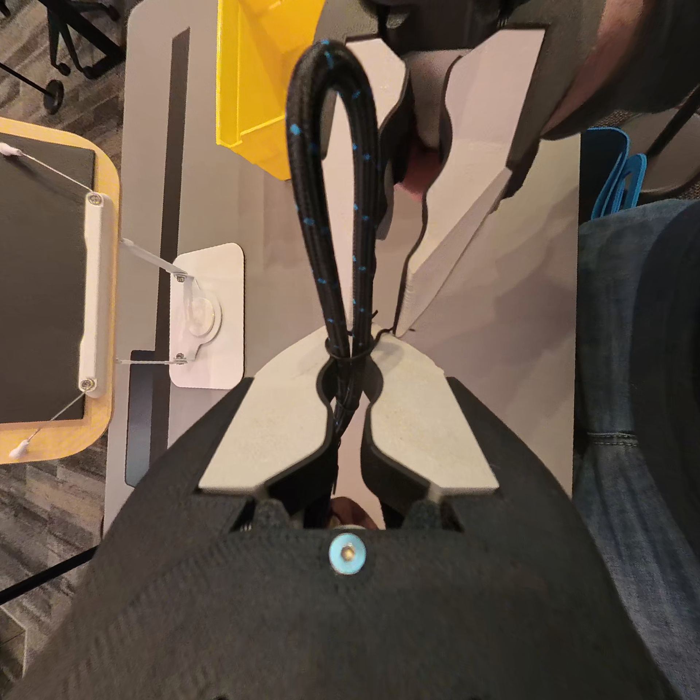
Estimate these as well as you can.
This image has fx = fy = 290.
For the grey tabletop seen at (288, 234) versus the surface at (40, 246), closer to the camera is the surface at (40, 246).
From the viewpoint of this photo, the surface at (322, 213) is 64 mm away.
The direct distance between the surface at (29, 531) and the grey tabletop seen at (288, 234) works out to 3218 mm.
From the lens, the surface at (655, 463) is about 254 mm away.
Looking through the camera, the surface at (285, 239) is about 418 mm away.
The surface at (493, 152) lies at roughly 93 mm from the camera.
